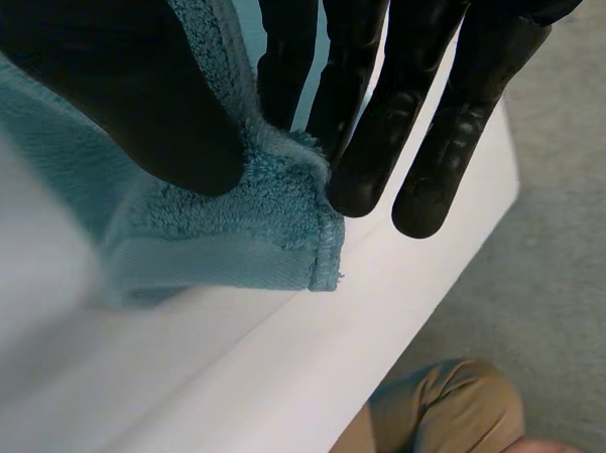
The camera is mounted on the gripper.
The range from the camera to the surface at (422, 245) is 0.436 metres.
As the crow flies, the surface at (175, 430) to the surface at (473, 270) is 0.735 metres.
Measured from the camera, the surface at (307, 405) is 0.303 metres away.
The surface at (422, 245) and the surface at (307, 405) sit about 0.218 metres from each other.
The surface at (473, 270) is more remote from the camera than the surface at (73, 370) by 0.636 metres.
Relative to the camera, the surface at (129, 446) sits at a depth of 0.211 metres.
